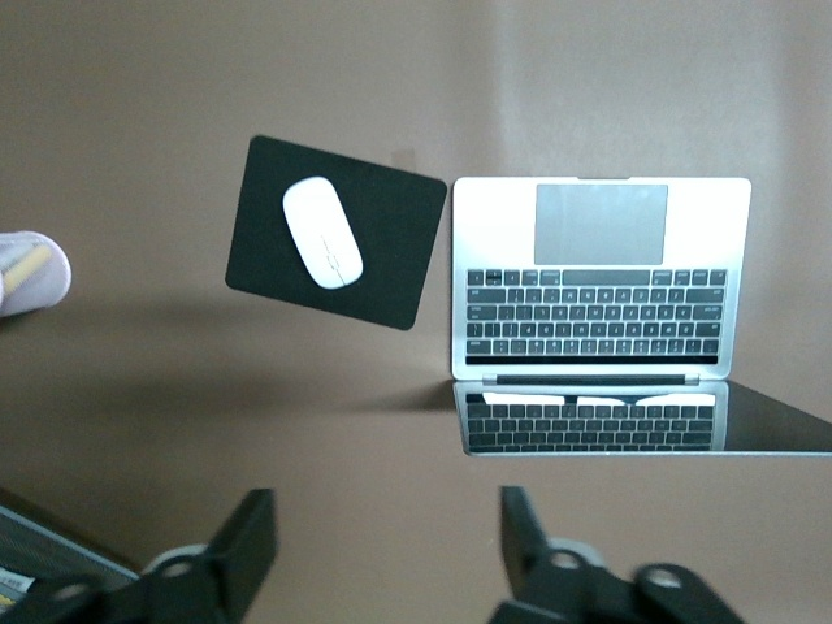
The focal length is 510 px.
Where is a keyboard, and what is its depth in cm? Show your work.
Location: (527, 315)
Opposite edges: (467, 316), (722, 316)
Size in pixels = 722 - 467 = 255 px
Actual size ~ 27.2 cm
Depth = focal length * actual size / size in pixels = 510 * 27.2 / 255 = 54.4 cm
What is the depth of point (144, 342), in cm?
54.7
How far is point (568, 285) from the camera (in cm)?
52.7
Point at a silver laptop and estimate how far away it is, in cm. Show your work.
Location: (596, 286)
Opposite edges: (453, 316), (736, 316)
Size in pixels = 736 - 453 = 283 px
Actual size ~ 30.3 cm
Depth = focal length * actual size / size in pixels = 510 * 30.3 / 283 = 54.6 cm
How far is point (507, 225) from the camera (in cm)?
51.7
